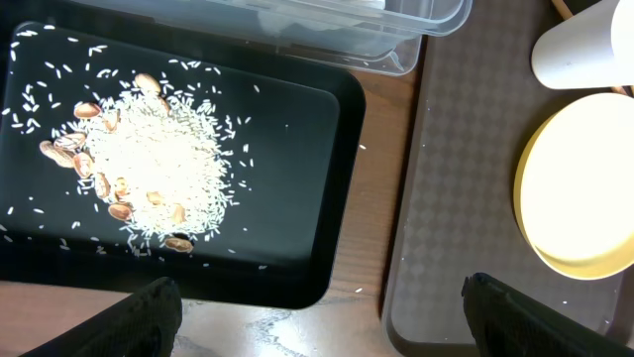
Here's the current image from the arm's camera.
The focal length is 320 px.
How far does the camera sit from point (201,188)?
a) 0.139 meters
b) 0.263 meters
b) 0.263 meters

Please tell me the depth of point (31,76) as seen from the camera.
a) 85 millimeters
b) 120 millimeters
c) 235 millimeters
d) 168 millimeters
c) 235 millimeters

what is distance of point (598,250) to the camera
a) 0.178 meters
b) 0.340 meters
b) 0.340 meters

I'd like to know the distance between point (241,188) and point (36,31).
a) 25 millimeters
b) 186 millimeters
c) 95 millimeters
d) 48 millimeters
b) 186 millimeters

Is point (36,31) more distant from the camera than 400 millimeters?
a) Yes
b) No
b) No

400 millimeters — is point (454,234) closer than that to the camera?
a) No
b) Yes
b) Yes

